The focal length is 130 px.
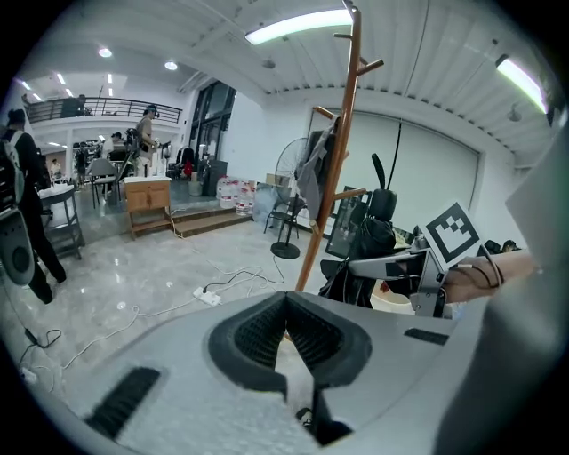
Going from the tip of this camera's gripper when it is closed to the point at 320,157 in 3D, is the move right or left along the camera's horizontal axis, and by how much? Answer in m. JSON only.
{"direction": "right", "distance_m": 0.093}

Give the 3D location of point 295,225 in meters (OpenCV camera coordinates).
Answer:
(0.234, -0.026, 2.816)

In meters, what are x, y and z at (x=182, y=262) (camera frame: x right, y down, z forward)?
(-1.062, 0.378, 1.179)

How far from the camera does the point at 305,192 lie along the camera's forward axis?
13.58 inches

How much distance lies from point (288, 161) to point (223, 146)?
12.145ft

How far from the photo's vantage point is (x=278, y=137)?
8.631 ft

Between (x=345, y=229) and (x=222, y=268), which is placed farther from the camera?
(x=345, y=229)

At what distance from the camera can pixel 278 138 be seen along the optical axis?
2636mm

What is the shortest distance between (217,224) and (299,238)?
4.663ft

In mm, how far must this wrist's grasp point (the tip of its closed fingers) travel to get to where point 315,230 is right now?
265

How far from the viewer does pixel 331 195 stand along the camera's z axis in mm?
351

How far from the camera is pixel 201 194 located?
284.3cm

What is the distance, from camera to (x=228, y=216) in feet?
8.05

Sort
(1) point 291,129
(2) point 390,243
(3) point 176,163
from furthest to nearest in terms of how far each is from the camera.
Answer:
1. (3) point 176,163
2. (1) point 291,129
3. (2) point 390,243

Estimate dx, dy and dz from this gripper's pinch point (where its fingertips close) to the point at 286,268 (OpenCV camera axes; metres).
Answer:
(0.017, 0.437, 1.395)

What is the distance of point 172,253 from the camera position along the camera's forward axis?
1.25 m

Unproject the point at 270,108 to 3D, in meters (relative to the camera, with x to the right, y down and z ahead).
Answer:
(-0.321, -2.750, 2.526)

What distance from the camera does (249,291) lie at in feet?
3.59

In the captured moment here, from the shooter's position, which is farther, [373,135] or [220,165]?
[220,165]

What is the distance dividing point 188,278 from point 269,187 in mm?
1898

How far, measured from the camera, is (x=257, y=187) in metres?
2.52

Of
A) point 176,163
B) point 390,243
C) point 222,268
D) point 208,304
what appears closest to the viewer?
point 390,243

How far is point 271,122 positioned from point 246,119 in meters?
0.87

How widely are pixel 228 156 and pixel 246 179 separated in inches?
42.27

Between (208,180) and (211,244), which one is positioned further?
(208,180)

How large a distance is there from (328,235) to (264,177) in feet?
6.37

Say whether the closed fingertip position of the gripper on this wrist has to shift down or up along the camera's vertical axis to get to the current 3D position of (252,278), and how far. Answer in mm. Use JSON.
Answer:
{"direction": "down", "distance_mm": 461}
